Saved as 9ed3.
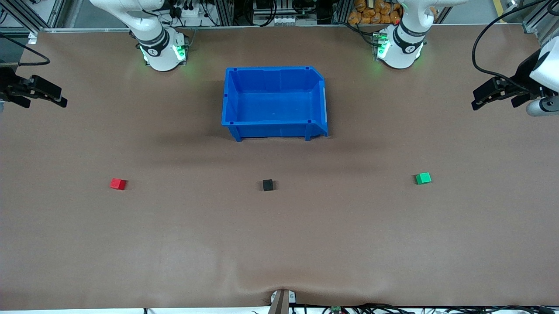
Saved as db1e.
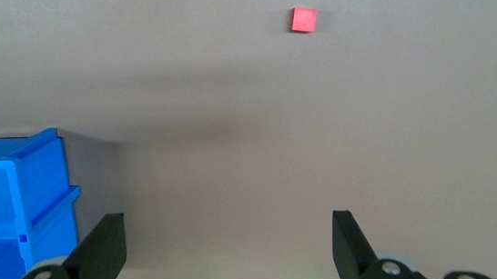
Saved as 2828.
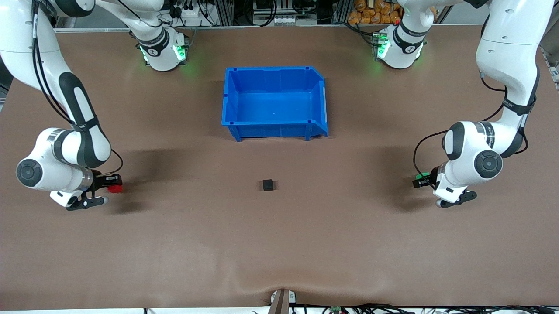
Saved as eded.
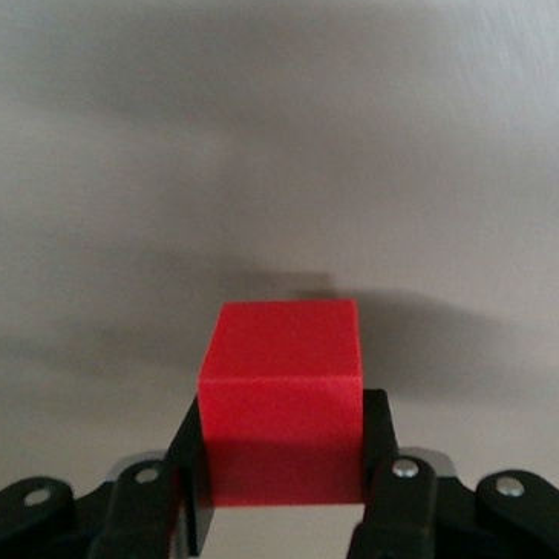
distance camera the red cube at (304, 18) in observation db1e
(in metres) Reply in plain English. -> Looking through the camera, the red cube at (304, 18) in observation db1e is about 0.55 m away.
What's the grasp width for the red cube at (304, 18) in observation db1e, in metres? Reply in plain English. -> Edge to edge, the red cube at (304, 18) in observation db1e spans 0.04 m.
